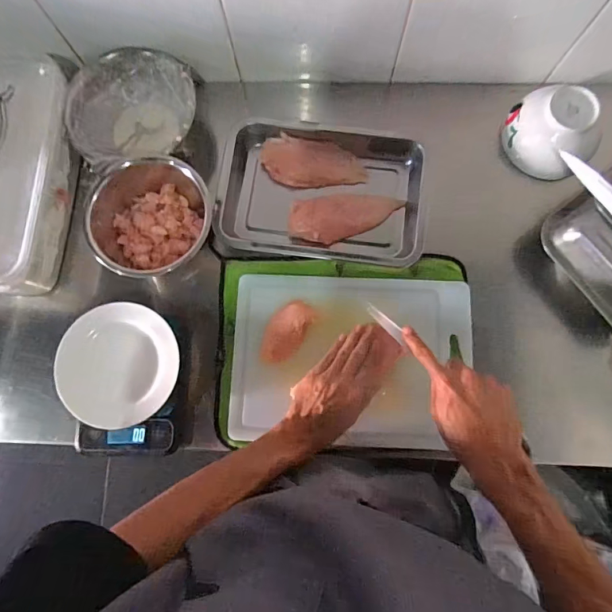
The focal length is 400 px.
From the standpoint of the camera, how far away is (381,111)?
0.80 m

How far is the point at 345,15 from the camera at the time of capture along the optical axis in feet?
2.34

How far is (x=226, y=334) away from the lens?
1.961 ft

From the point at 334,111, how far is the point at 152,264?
0.48 metres

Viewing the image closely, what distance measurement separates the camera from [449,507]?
47.6 cm

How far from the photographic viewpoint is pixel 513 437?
0.40 meters

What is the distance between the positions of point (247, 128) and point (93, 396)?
1.492 ft

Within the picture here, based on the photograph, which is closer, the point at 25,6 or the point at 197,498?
the point at 197,498

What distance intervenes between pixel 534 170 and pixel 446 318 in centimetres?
29.5

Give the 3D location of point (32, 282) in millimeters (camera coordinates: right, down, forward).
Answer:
(-390, -33, 571)

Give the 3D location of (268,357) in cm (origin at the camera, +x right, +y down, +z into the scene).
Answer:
(-5.4, 7.6, 58.3)

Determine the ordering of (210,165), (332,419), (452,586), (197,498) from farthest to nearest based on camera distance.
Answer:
(210,165) > (332,419) > (197,498) > (452,586)

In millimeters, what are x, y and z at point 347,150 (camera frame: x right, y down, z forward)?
(65, -245, 633)

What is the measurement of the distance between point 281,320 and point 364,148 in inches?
11.95

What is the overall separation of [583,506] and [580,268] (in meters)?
0.63

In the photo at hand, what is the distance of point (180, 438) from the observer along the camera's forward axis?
56.5cm

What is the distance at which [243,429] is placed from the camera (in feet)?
1.86

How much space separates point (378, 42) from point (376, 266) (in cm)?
44.2

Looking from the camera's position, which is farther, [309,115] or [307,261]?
[309,115]

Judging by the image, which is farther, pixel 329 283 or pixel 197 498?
pixel 329 283

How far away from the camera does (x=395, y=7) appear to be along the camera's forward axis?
70.1 cm

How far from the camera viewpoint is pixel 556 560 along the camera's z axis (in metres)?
0.34

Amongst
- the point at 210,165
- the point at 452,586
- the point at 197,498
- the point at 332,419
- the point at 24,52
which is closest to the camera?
the point at 452,586
